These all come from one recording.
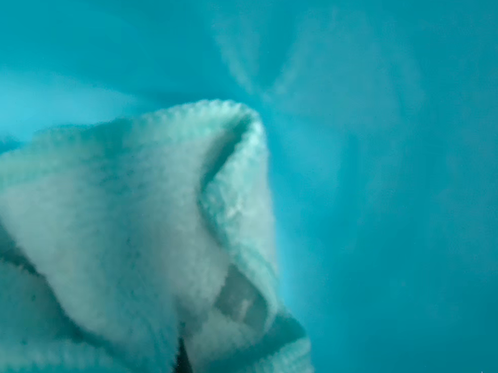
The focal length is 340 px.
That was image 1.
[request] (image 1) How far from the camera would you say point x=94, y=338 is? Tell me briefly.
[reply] Point x=94, y=338 lies at roughly 68 millimetres from the camera.
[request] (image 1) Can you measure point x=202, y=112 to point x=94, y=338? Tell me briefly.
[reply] Between point x=202, y=112 and point x=94, y=338, the distance is 53 millimetres.
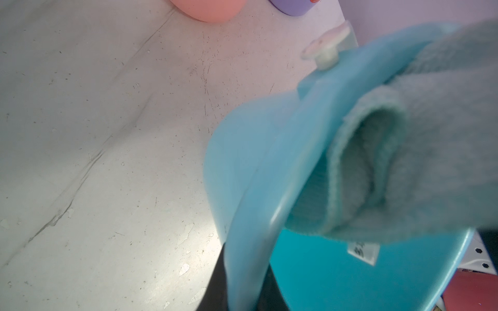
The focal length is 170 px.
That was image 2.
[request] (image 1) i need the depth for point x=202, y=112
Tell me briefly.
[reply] The z-distance from the camera to point x=202, y=112 is 81 millimetres.
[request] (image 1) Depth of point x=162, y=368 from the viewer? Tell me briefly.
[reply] The z-distance from the camera to point x=162, y=368 is 71 millimetres.
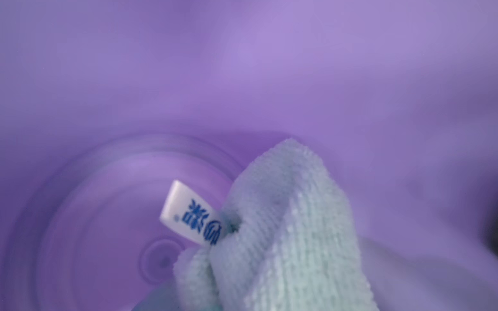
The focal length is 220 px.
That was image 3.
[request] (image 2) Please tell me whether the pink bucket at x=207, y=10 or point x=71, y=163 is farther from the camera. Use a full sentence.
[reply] Comparing how far the pink bucket at x=207, y=10 and point x=71, y=163 are from the camera, the farther is the pink bucket at x=207, y=10.
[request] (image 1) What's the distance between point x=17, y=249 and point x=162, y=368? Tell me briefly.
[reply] The distance separating point x=17, y=249 and point x=162, y=368 is roughly 41 millimetres.
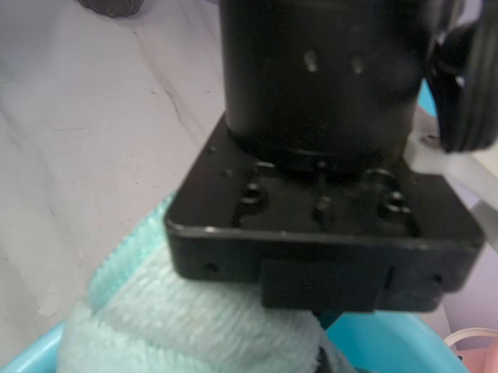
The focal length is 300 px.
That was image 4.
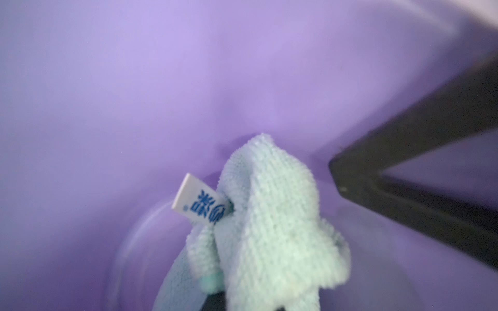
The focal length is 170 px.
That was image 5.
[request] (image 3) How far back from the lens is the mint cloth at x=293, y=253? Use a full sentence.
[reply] The distance between the lens and the mint cloth at x=293, y=253 is 60 millimetres.
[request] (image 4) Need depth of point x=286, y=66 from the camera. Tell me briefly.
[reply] The image puts point x=286, y=66 at a depth of 65 millimetres.
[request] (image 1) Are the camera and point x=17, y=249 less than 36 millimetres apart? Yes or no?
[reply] no
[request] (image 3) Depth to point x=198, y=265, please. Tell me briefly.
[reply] The z-distance from the camera to point x=198, y=265 is 74 millimetres.
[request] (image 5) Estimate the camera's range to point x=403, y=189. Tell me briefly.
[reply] Point x=403, y=189 has a depth from the camera of 62 millimetres.
